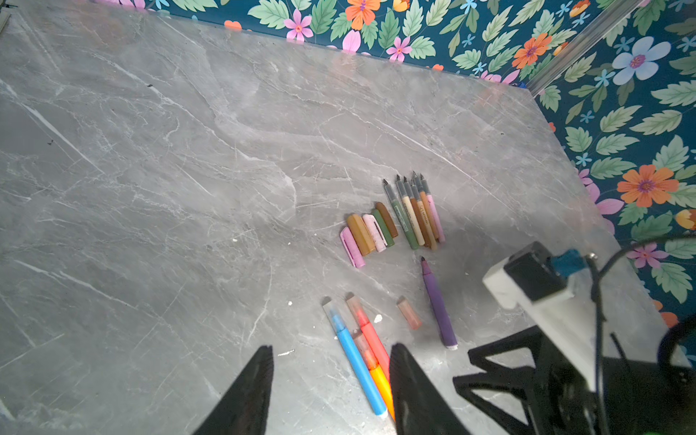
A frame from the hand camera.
the single translucent reddish cap located at 409,313 depth value ... 0.333 m
the uncapped purple marker located at 437,301 depth value ... 0.350 m
the point at 171,149 depth value ... 0.341 m
further back: the point at 259,78 or the point at 267,260 ... The point at 259,78
measured depth of the gray marble counter located at 150,188 ... 0.313 m
range to the point at 560,40 ... 0.637 m
the point at 97,272 depth value ... 0.264 m
